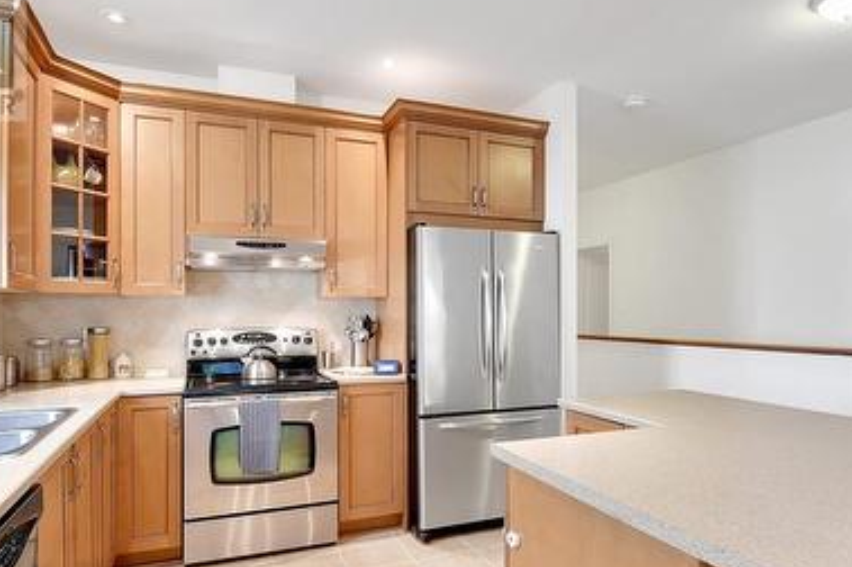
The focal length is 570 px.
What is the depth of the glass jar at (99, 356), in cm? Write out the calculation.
Opposite edges: (98, 326), (97, 380)
True span ~ 28.6 cm
Apparent span = sqrt((98 - 97)**2 + (380 - 326)**2) = 54 px
Depth = focal length * true span / apparent span = 570 * 28.6 / 54 = 301.9 cm
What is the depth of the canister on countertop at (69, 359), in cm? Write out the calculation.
Opposite edges: (72, 337), (71, 381)
True span ~ 22.8 cm
Apparent span = sqrt((72 - 71)**2 + (381 - 337)**2) = 44 px
Depth = focal length * true span / apparent span = 570 * 22.8 / 44 = 295.4 cm
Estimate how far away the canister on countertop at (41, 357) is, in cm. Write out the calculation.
Opposite edges: (39, 336), (39, 382)
True span ~ 23.5 cm
Apparent span = 382 - 336 = 46 px
Depth = focal length * true span / apparent span = 570 * 23.5 / 46 = 291.2 cm
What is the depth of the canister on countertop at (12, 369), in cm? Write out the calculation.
Opposite edges: (13, 354), (13, 387)
True span ~ 15.9 cm
Apparent span = 387 - 354 = 33 px
Depth = focal length * true span / apparent span = 570 * 15.9 / 33 = 274.6 cm
